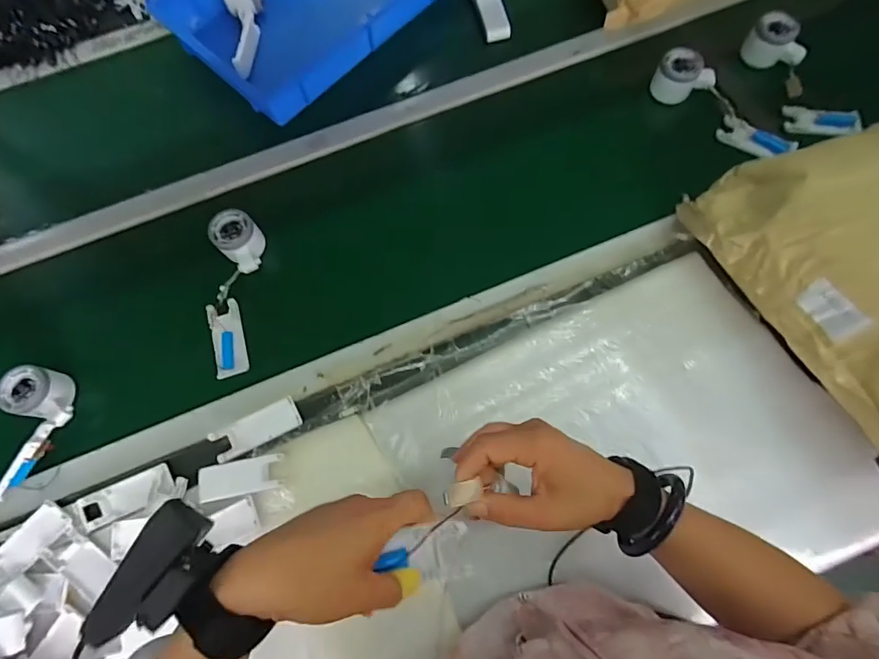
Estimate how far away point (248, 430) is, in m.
0.557
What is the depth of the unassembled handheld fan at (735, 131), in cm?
65.7
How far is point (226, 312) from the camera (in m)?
0.575
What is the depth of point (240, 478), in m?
0.529
